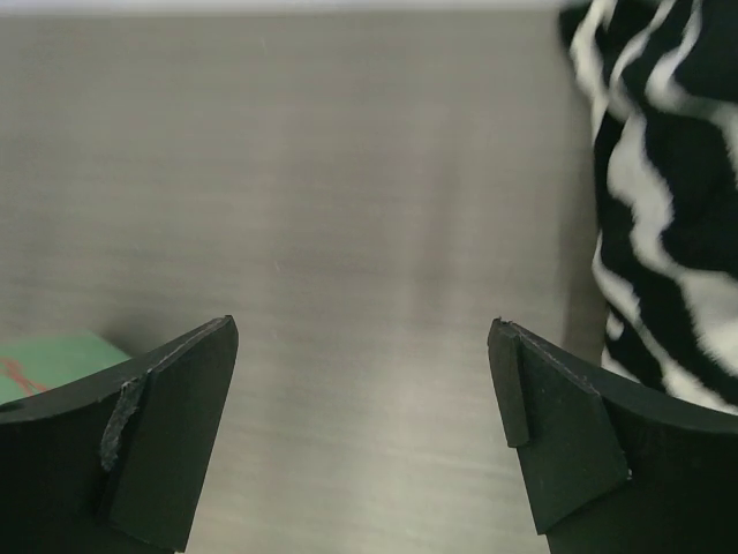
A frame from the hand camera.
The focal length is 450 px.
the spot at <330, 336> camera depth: 16.4 inches
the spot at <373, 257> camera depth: 16.4 inches
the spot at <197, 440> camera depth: 4.7 inches
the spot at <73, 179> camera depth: 19.3 inches
